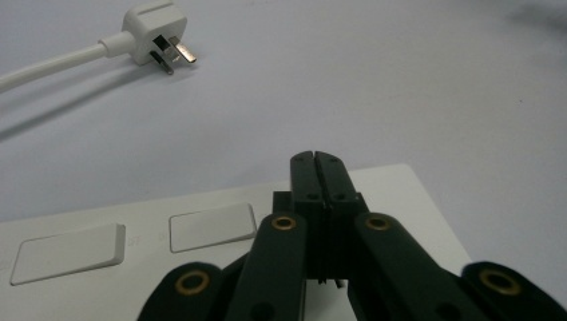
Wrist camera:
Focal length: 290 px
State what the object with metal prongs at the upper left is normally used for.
It is normally used to connect an electrical device to a wall socket.

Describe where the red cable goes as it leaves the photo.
The cable is white, not red; it leaves at the left edge.

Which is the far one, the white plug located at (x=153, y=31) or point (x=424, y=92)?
Point (x=424, y=92) sits farther back.

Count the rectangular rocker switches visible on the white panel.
There are two rectangular switches visible on the panel.

